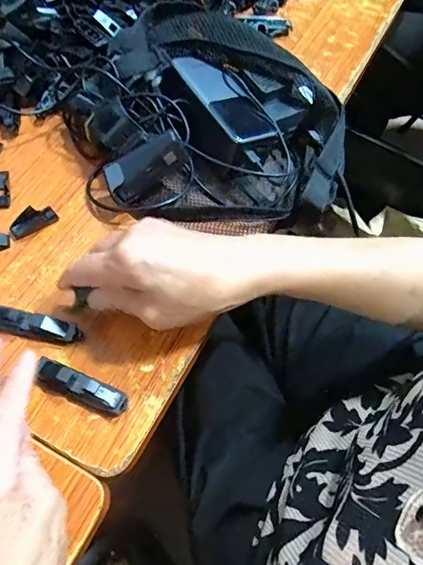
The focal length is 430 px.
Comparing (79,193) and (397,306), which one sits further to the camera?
(79,193)

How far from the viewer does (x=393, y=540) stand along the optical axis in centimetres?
21.8

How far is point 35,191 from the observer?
1.351ft

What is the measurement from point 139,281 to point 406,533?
0.661 ft

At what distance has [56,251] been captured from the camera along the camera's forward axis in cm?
38.3

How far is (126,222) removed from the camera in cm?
40.1

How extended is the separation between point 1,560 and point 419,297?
31.2 cm

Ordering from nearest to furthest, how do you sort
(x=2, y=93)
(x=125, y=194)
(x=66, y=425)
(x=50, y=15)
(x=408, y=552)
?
(x=408, y=552) < (x=66, y=425) < (x=125, y=194) < (x=2, y=93) < (x=50, y=15)

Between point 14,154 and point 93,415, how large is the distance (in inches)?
10.87

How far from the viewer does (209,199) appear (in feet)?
1.375

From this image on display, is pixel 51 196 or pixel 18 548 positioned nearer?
pixel 18 548

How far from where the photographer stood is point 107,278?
287 millimetres

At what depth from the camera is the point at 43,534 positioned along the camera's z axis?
0.794ft

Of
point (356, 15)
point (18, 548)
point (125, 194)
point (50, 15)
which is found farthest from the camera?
point (356, 15)

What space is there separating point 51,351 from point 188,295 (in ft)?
0.434

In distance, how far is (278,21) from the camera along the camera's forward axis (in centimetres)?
54.1

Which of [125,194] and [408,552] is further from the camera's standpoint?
[125,194]

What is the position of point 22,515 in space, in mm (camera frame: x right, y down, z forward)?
(-105, 129, 237)

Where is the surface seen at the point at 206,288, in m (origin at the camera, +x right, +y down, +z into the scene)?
(-0.003, 0.004, 0.285)

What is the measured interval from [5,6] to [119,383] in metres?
0.425

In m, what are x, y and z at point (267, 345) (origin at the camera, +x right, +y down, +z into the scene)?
(0.067, 0.075, 0.513)

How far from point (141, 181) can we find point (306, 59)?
12.14 inches

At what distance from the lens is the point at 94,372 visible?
0.332m
